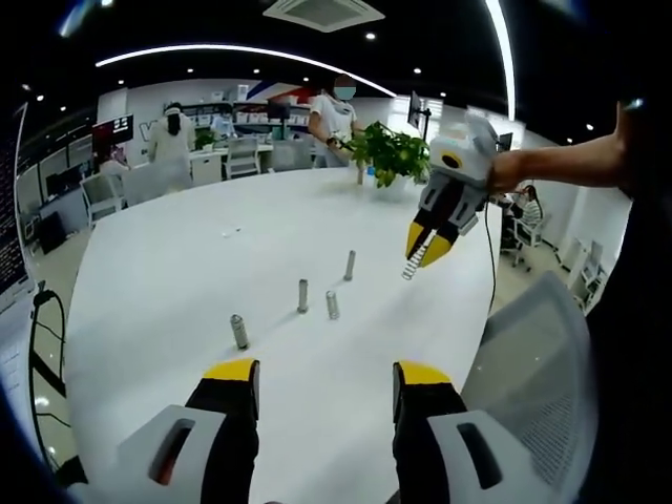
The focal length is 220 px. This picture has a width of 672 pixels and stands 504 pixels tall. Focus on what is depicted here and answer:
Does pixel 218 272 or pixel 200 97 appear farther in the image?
pixel 200 97

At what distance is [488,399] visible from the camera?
22.1 centimetres

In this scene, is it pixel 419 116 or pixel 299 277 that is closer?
pixel 299 277

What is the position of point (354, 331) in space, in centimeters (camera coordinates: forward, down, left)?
(31.1, 10.0, -3.3)

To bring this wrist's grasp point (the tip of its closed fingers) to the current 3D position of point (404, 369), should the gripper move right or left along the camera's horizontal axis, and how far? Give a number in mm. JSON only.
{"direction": "right", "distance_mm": 32}

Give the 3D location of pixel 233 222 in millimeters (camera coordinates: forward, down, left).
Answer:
(582, -115, 278)

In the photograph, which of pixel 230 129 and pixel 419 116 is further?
pixel 230 129

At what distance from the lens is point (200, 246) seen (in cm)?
45.8

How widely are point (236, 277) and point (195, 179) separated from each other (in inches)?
107.36

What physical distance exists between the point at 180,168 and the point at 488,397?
1.583 meters

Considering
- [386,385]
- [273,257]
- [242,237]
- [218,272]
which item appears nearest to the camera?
[386,385]

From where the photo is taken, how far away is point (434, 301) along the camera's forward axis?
1.248ft

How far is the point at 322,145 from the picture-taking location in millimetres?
1521

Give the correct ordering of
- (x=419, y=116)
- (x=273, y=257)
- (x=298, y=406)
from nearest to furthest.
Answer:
1. (x=298, y=406)
2. (x=273, y=257)
3. (x=419, y=116)

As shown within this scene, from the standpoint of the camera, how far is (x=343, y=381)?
9.46 inches

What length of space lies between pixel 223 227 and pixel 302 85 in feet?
21.510

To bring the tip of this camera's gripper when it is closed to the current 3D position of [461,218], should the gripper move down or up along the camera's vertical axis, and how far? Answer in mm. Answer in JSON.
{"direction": "up", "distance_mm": 112}

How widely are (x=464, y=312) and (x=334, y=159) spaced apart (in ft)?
4.861

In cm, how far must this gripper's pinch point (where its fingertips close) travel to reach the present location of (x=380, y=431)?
15.2

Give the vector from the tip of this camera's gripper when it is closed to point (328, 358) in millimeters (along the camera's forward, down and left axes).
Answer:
(152, 65, 8)

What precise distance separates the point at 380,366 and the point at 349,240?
0.341m

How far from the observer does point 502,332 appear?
0.305 m

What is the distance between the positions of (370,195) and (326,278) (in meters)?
0.648

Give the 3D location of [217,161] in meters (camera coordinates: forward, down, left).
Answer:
(2.401, -1.317, 1.471)

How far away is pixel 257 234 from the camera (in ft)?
1.733

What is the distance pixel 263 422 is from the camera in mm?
183

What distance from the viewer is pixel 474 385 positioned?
26.1 cm
